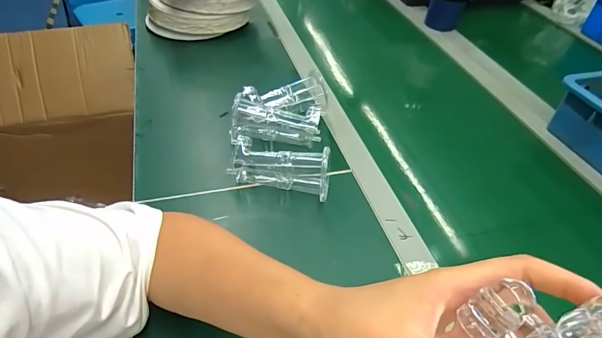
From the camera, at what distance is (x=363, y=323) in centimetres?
20.4

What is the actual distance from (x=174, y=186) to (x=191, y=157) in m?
0.062

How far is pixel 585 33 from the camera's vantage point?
986 mm

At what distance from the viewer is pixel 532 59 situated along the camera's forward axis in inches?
44.20

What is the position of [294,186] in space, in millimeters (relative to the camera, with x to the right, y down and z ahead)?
(-9, 23, 520)

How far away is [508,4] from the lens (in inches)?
43.55

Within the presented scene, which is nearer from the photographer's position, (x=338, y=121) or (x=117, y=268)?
(x=117, y=268)

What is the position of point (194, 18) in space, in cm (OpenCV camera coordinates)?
(-21.3, -30.1, 76.7)

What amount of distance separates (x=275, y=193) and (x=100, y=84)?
0.530 metres

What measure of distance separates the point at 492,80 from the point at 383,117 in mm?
458

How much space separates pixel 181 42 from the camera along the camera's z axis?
79.8 centimetres

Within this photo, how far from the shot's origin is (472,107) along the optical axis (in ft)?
2.932

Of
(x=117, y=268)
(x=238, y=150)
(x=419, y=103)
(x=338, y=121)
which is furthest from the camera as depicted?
(x=419, y=103)

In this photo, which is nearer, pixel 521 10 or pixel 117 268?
pixel 117 268

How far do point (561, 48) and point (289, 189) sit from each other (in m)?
0.961

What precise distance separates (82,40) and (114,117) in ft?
0.538

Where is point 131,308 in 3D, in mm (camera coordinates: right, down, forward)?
(-140, 115, 316)

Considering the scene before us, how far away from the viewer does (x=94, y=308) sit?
28.3 centimetres

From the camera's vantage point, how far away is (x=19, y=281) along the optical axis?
237 millimetres

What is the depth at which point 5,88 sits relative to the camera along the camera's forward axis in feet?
2.508

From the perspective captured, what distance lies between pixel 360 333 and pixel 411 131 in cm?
99.4

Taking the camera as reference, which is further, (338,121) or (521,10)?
(521,10)

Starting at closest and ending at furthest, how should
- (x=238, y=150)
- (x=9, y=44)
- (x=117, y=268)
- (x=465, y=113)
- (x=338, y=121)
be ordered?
(x=117, y=268)
(x=238, y=150)
(x=338, y=121)
(x=9, y=44)
(x=465, y=113)
